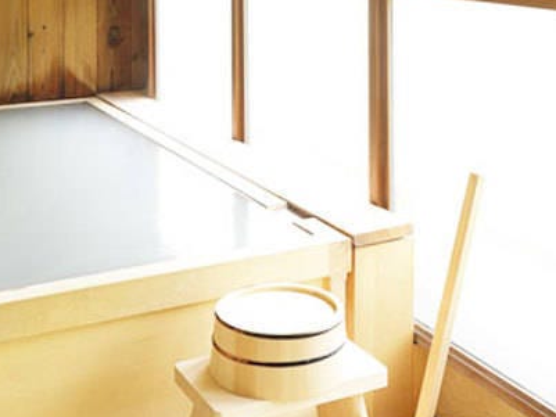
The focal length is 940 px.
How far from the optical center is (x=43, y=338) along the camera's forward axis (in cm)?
198

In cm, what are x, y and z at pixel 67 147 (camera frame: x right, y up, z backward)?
(-77, 22, -341)

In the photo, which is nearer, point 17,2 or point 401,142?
point 401,142

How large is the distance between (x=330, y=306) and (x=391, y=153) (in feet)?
2.85

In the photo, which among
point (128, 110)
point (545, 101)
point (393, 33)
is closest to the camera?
point (545, 101)

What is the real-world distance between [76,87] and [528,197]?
8.96 ft

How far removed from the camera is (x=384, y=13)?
257 centimetres

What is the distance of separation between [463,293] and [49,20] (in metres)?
2.60

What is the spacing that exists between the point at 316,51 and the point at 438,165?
0.72 metres

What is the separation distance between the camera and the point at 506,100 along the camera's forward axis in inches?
86.6

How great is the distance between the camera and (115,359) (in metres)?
2.06

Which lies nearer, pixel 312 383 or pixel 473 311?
pixel 312 383

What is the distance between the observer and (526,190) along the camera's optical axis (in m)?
2.17

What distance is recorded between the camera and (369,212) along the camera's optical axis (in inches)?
98.0

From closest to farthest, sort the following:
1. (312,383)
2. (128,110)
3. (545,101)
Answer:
(312,383), (545,101), (128,110)

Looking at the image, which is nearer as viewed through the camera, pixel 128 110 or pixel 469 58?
pixel 469 58

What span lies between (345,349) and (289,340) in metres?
0.21

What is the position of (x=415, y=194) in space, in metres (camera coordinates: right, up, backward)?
(0.37, 0.04, -2.59)

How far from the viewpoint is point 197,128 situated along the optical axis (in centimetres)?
370

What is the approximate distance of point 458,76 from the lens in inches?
92.7

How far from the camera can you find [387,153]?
266 centimetres

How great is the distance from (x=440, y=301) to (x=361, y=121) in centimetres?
67

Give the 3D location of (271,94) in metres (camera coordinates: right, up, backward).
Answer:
(-0.02, 0.40, -3.34)
